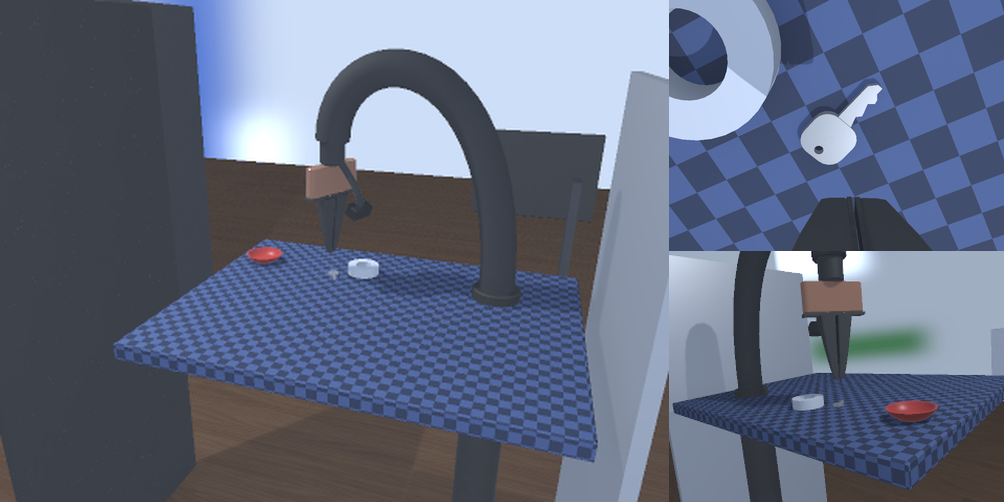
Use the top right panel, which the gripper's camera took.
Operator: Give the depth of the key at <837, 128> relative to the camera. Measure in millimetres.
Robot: 150 millimeters.
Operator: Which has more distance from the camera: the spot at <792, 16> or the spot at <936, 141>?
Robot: Looks like the spot at <936, 141>.
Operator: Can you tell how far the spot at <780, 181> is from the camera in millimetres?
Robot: The depth is 165 millimeters.
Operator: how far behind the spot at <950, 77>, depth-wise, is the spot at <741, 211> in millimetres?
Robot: 25 millimeters more distance.
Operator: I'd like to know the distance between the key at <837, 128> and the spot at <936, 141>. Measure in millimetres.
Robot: Straight line: 43 millimeters.
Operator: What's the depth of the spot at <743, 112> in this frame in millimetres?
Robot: I'd estimate 131 millimeters.
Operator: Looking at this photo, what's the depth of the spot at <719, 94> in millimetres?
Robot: Estimated at 128 millimeters.
